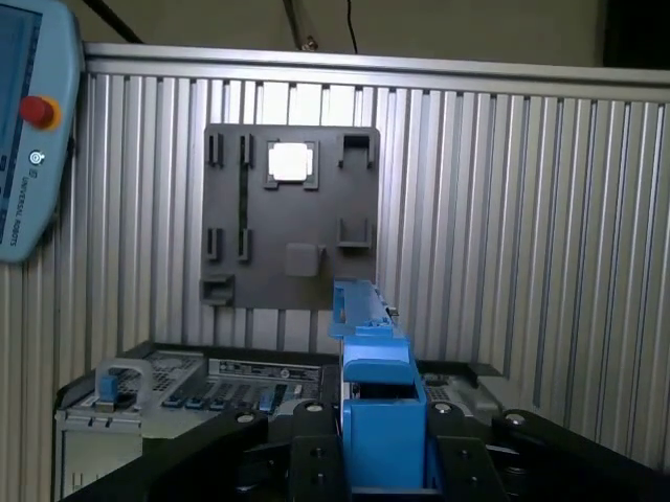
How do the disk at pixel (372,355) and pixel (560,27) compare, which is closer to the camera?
the disk at pixel (372,355)
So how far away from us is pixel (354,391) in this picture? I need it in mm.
approx. 112 millimeters
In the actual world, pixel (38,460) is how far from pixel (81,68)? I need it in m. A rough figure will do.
approx. 0.49 meters
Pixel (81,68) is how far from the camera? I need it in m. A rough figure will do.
approx. 0.46 meters
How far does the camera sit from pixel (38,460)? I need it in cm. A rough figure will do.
approx. 52 centimeters
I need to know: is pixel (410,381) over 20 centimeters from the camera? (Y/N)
N
